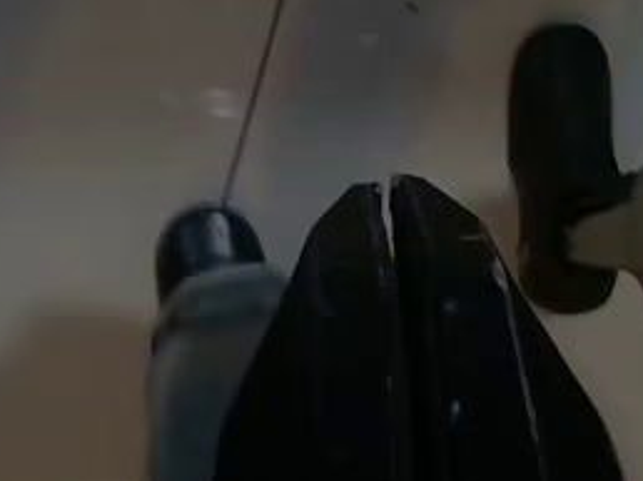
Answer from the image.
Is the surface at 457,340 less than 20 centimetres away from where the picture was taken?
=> Yes.
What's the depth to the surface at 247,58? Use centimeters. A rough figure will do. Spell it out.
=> Sixty-five centimetres.
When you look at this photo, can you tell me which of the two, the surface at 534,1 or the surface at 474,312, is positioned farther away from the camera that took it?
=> The surface at 534,1.
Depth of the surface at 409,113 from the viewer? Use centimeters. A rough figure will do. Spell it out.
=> Sixty-eight centimetres.
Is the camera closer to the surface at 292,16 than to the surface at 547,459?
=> No.
